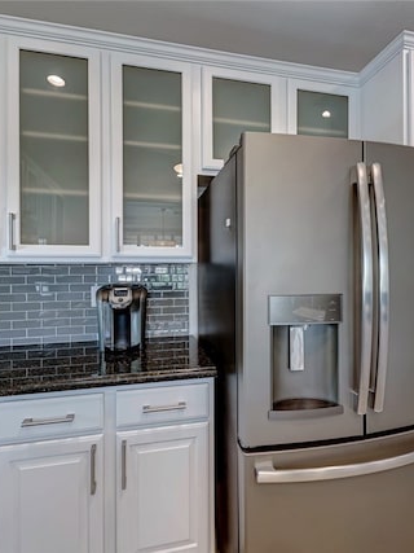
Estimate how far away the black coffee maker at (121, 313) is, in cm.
183.4
